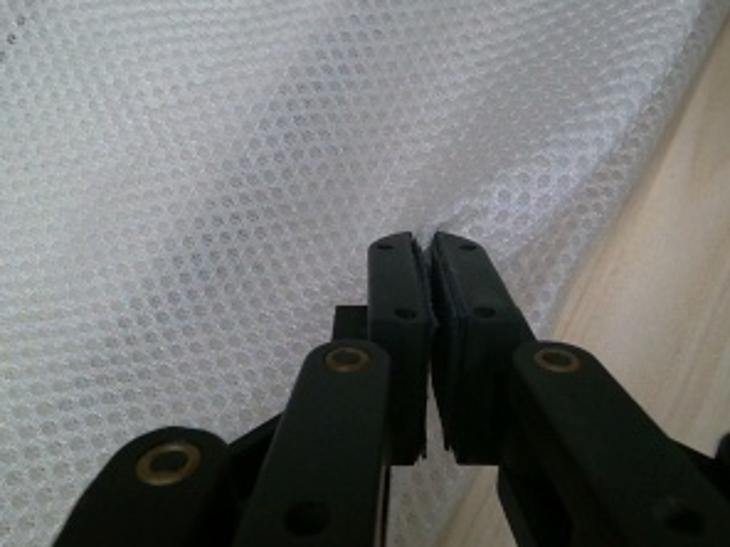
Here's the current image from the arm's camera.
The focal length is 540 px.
[request] distance from camera to point (6, 415)? A rough figure will do.
[reply] about 11 centimetres
[request] Depth of point (432, 134) from the viewer? A rough figure will do.
[reply] about 13 centimetres
[request] For this image, determine the depth of point (435, 356). A rough figure will do.
[reply] about 9 centimetres
[request] How far back from the lens is point (418, 353)? A rough figure will do.
[reply] about 8 centimetres
[request] For the log: distance between point (383, 449) and point (432, 134)? A rough figure will do.
[reply] about 9 centimetres
